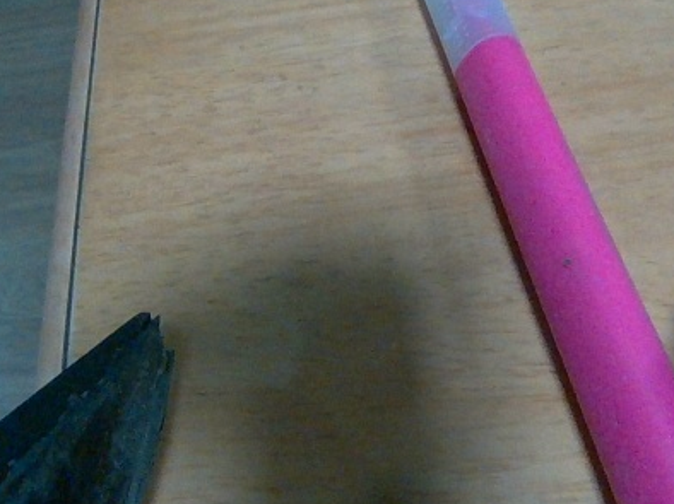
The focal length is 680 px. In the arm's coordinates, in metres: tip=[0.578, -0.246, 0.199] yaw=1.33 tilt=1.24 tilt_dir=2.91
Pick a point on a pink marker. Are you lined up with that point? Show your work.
Pink marker: pixel (568, 274)
Spot straight below the gripper: (426, 388)
Error right in the image ≈ 0.023 m
Error up in the image ≈ 0.013 m
Image right, in the arm's axes = (cos(yaw), sin(yaw)) = (cos(1.33), sin(1.33)) = (0.238, 0.971)
Image up, in the arm's axes = (-sin(yaw), cos(yaw)) = (-0.971, 0.238)
Move = error right · image right + error up · image up = 0.023 · (0.238, 0.971) + 0.013 · (-0.971, 0.238) = (-0.007, 0.025) m
New position = tip + move = (0.578, -0.246) + (-0.007, 0.025) = (0.571, -0.221) m
Distance to move = √((-0.007)² + 0.025²) = 0.026 m
Lined up (within 0.02 m)? 0.026 ≥ 0.02, so no
